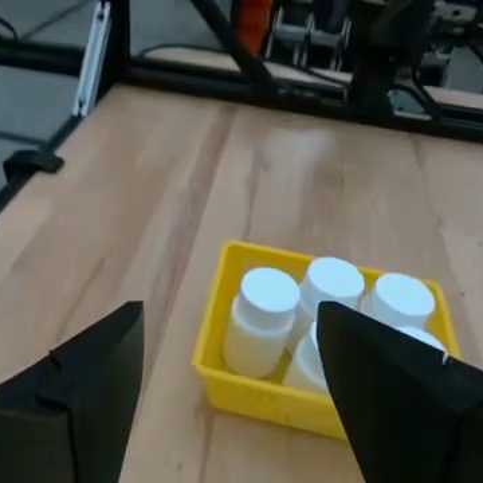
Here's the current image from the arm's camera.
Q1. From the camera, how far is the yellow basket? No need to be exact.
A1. Its depth is about 10 in.

